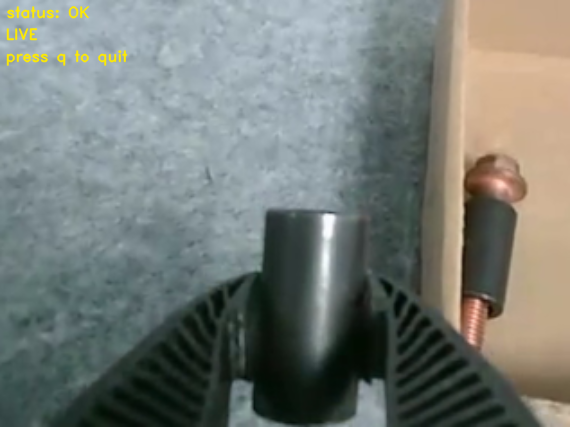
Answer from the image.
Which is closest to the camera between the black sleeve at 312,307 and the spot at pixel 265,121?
black sleeve at 312,307
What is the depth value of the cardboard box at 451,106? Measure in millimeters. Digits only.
179
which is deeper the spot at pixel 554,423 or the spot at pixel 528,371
spot at pixel 528,371
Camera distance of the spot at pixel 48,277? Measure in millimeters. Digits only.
213
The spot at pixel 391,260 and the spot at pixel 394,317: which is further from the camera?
spot at pixel 391,260
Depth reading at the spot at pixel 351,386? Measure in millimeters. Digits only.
110
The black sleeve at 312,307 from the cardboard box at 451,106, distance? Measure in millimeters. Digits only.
95
